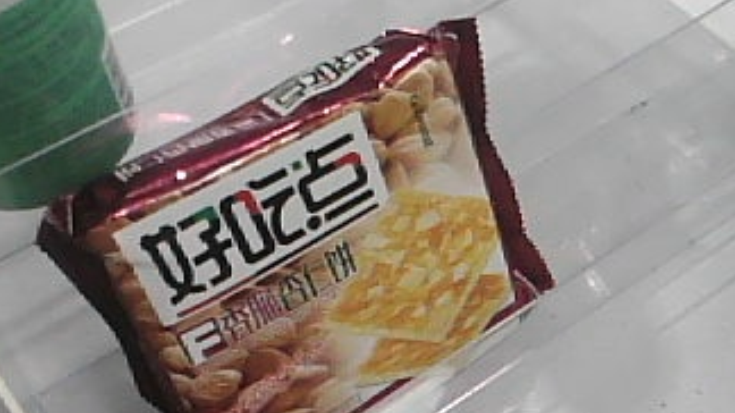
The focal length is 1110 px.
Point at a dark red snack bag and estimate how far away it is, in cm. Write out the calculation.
Pixel: (298, 257)
Opposite edges: (128, 358), (491, 143)
Size in the image = √((491 - 128)² + (358 - 143)²) = 422 px
True size ≈ 13.3 cm
Depth = focal length · true size / size in the image = 1110 · 13.3 / 422 = 35.0 cm
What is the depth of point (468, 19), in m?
0.352
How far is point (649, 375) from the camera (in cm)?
41.8
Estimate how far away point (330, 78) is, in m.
0.340
